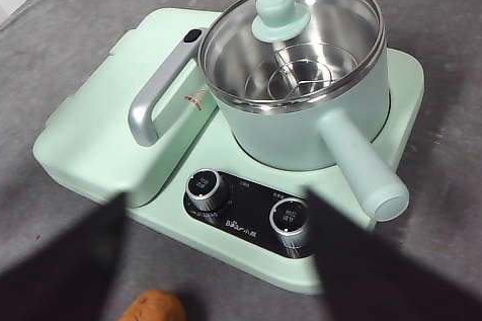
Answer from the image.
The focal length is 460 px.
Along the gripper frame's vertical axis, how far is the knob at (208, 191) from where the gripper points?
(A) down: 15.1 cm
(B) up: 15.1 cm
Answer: A
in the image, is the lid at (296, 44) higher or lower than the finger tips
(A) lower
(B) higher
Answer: B
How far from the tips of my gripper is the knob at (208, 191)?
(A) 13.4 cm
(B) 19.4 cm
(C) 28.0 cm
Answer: C
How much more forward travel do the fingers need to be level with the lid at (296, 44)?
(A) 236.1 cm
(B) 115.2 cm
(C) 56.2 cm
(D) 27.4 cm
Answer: D
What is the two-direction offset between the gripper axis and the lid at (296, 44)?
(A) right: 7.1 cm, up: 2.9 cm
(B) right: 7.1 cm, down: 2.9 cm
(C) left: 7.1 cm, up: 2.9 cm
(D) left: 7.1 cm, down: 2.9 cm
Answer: B
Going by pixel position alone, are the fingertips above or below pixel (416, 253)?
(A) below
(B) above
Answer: B
